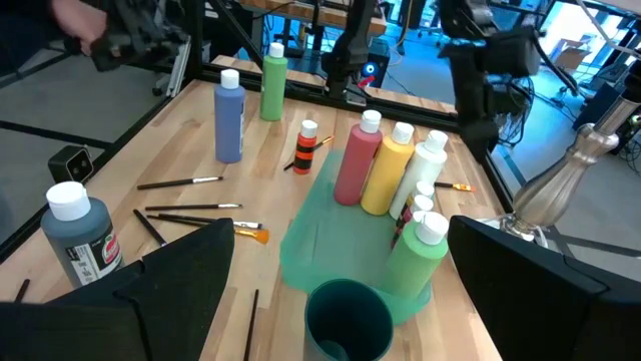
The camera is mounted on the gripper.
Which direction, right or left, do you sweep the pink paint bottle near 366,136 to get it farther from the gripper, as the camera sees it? right
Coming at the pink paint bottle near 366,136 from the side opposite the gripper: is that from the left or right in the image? right
